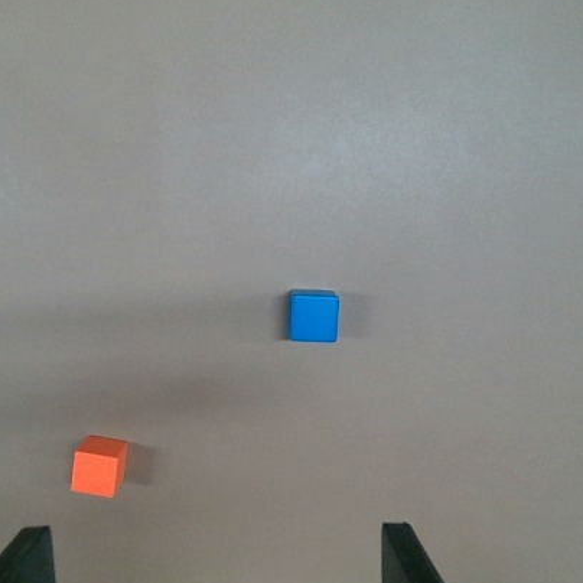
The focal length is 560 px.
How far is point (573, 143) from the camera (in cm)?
58.6
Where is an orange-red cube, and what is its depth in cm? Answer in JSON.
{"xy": [98, 471], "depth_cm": 62.7}
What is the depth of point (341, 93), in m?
0.585
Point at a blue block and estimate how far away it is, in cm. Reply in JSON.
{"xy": [313, 306], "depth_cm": 58.5}
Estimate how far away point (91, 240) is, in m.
0.625
